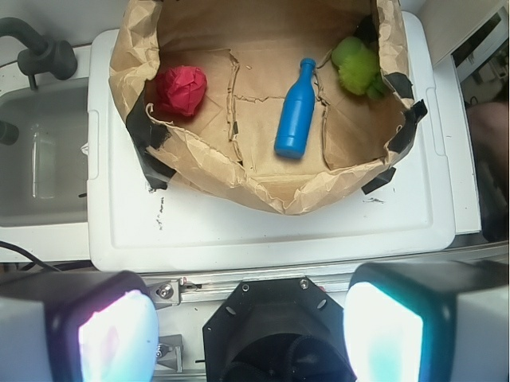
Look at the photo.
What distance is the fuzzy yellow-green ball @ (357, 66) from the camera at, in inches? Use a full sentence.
Seen from the camera, the fuzzy yellow-green ball @ (357, 66) lies at a depth of 10.3 in.
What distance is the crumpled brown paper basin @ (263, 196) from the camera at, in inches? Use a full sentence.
Seen from the camera, the crumpled brown paper basin @ (263, 196) lies at a depth of 6.8 in.
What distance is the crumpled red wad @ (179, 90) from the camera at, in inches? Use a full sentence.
Seen from the camera, the crumpled red wad @ (179, 90) lies at a depth of 10.2 in.
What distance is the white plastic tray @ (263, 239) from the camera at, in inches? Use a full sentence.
Seen from the camera, the white plastic tray @ (263, 239) lies at a depth of 11.3 in.
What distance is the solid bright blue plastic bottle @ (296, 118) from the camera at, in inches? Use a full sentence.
Seen from the camera, the solid bright blue plastic bottle @ (296, 118) lies at a depth of 10.7 in.
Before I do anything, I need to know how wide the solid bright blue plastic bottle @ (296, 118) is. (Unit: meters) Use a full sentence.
The true width of the solid bright blue plastic bottle @ (296, 118) is 0.032 m.
